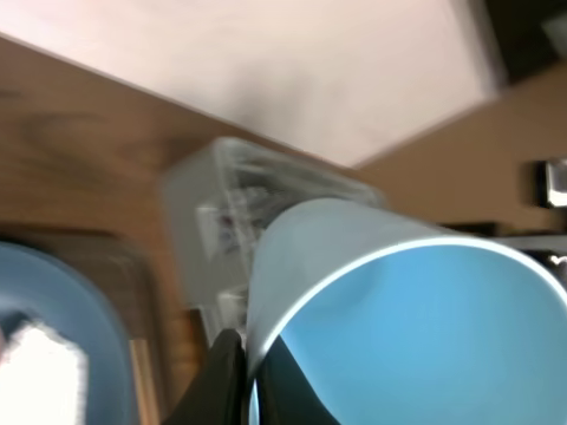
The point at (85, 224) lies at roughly 35.1 cm from the camera.
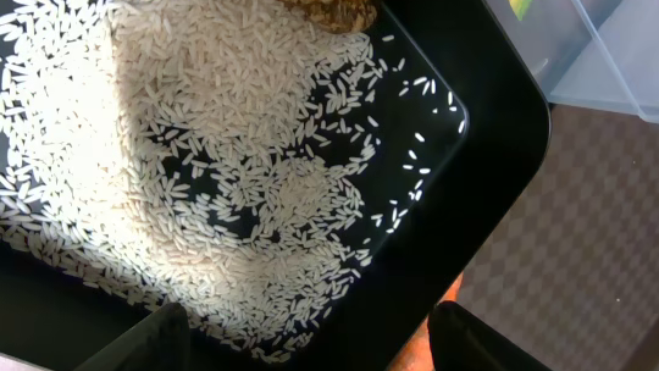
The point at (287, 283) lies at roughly 19.0 cm from the camera.
